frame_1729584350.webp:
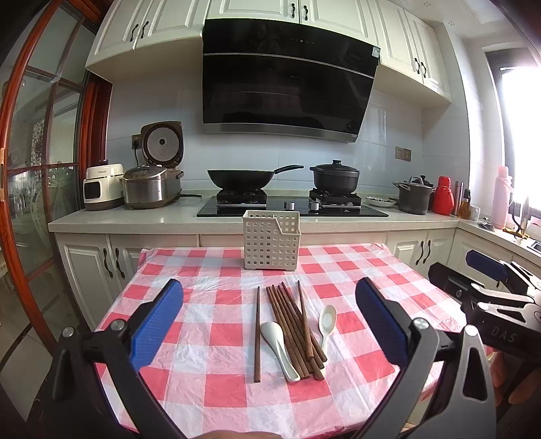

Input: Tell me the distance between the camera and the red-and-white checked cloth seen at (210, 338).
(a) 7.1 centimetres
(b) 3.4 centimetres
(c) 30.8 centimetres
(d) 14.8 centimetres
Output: c
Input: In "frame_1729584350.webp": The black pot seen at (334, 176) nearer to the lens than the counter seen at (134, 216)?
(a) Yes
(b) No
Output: b
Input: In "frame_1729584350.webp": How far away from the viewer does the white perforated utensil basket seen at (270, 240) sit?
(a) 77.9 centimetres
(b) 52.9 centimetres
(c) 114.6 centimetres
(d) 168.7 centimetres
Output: b
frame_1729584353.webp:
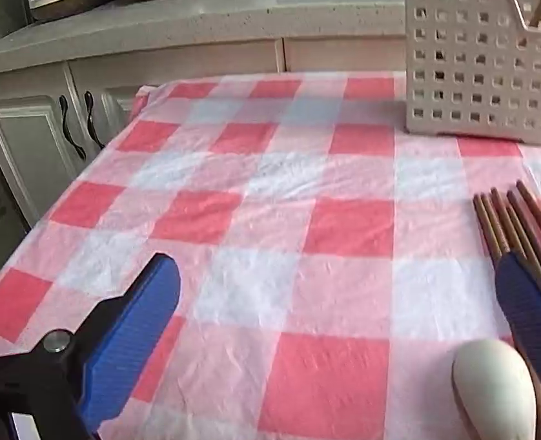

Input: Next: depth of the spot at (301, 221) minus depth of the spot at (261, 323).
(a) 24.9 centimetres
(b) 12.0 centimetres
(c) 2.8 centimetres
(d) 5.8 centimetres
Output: d
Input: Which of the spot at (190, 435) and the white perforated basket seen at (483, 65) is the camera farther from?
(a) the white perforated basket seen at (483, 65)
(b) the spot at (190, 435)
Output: a
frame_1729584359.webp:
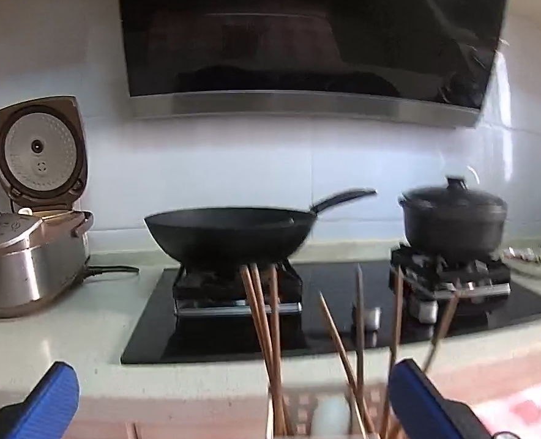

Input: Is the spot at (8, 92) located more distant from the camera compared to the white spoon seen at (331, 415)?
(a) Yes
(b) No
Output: a
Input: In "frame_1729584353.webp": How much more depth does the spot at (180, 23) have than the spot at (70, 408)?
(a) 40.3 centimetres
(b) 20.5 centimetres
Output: a
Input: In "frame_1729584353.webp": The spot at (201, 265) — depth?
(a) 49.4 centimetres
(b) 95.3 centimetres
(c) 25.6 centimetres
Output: c
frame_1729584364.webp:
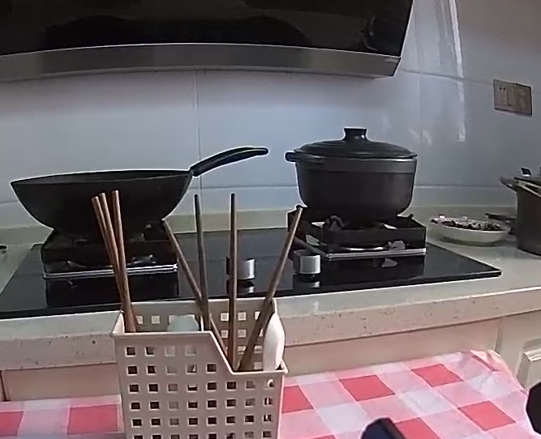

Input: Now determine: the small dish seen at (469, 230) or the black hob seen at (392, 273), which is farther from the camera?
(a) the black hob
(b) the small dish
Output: b
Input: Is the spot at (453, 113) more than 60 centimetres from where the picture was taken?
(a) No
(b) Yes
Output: b
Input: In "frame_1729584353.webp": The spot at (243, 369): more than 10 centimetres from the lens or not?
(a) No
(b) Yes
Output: b
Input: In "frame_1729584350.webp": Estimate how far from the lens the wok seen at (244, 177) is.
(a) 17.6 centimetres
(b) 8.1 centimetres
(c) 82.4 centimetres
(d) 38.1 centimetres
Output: c
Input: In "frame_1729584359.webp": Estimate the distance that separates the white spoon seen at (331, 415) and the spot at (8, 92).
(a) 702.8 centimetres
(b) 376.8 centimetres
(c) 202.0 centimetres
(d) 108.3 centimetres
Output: d
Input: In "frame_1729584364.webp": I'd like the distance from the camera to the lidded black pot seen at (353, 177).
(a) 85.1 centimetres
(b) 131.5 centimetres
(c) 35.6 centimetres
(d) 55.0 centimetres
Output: a
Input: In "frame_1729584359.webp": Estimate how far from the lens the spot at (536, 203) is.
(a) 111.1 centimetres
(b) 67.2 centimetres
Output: a
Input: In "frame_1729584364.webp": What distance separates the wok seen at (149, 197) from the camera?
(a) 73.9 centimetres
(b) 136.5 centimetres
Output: a
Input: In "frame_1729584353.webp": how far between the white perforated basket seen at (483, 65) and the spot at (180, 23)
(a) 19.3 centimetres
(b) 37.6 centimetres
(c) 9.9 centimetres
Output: b
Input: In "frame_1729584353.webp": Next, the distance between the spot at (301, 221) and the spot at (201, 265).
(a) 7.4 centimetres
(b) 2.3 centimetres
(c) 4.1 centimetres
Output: a
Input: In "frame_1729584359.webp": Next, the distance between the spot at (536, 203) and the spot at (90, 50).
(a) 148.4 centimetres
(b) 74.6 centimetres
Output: a
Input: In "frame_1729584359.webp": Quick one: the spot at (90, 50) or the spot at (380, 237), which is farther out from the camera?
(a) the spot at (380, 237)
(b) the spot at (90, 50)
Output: a
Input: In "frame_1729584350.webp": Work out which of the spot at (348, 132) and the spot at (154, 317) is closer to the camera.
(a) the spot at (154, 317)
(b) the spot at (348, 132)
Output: a
